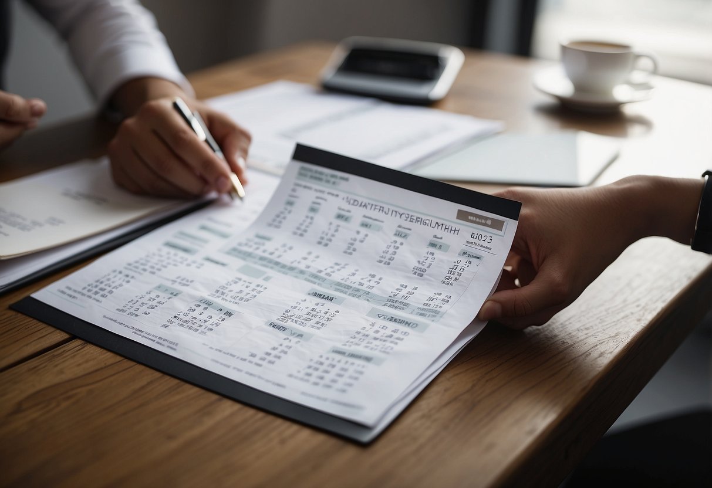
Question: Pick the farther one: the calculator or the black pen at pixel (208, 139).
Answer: It's the calculator.

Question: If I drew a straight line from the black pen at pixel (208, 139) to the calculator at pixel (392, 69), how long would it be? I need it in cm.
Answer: About 33.6 centimeters apart.

